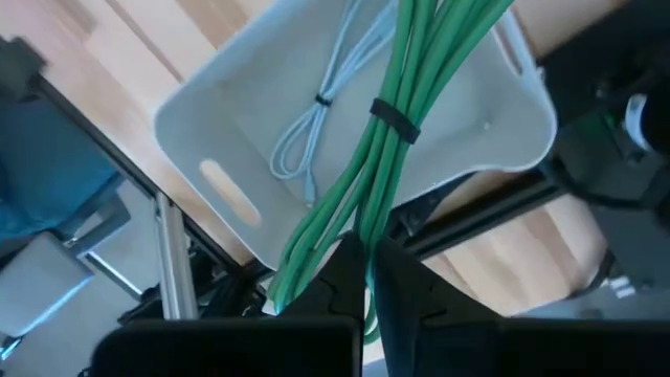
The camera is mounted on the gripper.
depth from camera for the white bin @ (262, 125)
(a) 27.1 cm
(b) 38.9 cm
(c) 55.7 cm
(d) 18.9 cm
a
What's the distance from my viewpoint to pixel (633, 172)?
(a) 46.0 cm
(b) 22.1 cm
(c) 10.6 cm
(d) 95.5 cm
b
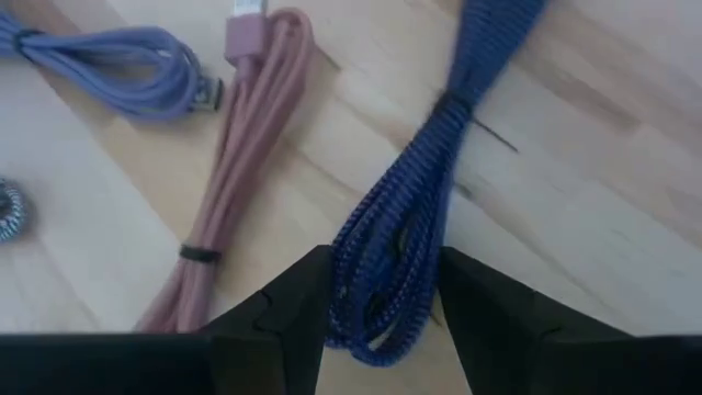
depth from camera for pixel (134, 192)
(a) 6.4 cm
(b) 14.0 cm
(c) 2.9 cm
b
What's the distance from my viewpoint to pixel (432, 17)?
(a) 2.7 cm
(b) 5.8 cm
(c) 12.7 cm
c
